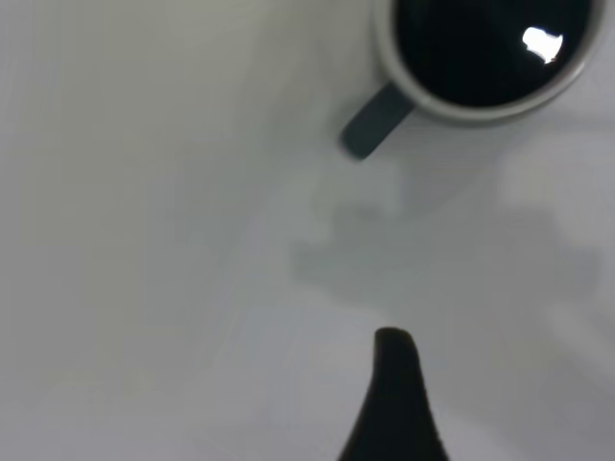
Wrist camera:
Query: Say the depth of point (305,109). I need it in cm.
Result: 32.2 cm
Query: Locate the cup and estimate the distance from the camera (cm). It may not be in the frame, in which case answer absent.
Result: (384,119), 30.1 cm
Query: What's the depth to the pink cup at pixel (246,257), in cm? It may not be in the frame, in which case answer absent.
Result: absent
